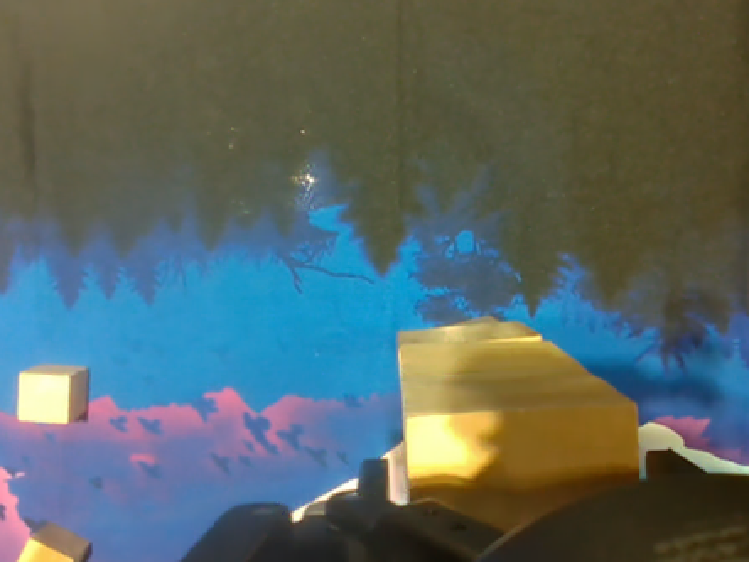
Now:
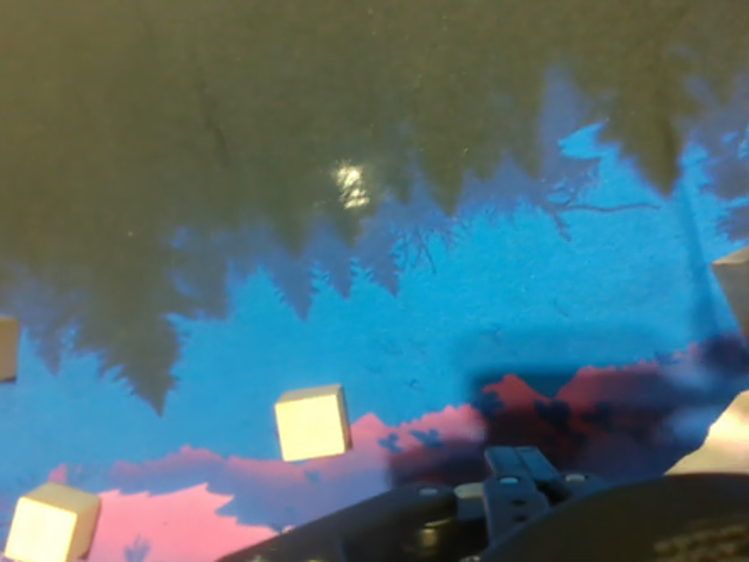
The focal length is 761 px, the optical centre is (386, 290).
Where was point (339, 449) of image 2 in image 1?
[64, 420]
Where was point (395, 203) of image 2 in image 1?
[166, 230]
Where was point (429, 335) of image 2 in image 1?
[171, 342]
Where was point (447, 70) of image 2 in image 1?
[231, 134]
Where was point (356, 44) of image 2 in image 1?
[161, 96]
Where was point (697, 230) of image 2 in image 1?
[400, 307]
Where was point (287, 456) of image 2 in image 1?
[21, 417]
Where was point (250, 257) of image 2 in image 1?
[36, 247]
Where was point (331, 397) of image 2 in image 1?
[65, 377]
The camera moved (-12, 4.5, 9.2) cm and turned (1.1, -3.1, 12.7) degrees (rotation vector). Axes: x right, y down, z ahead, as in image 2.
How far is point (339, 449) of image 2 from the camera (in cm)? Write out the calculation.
Same point in image 1: (64, 420)
Lens distortion: small
Corrected for the turn = (64, 420) rotated by (-1.1, 3.1, -12.7) degrees = (147, 494)
Parallax in x = 147 − 339 = -192 px
Pixels from centre = 147 − 386 = -239 px
Depth = (focal length × move right − pixels from centre × move ahead) ÷ parallax = (761 × (-12) − (-239) × 9.2) ÷ (-192) = (-9132 − (-2198.8)) ÷ (-192) = -6933.2 ÷ (-192) = 36.1 cm
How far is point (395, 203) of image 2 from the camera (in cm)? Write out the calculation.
Same point in image 1: (166, 230)
Lens distortion: small
Corrected for the turn = (166, 230) rotated by (-1.1, 3.1, -12.7) degrees = (204, 290)
Parallax in x = 204 − 395 = -191 px
Pixels from centre = 204 − 386 = -182 px
Depth = (focal length × move right − pixels from centre × move ahead) ÷ parallax = (761 × (-12) − (-182) × 9.2) ÷ (-191) = (-9132 − (-1674.4)) ÷ (-191) = -7457.6 ÷ (-191) = 39.0 cm
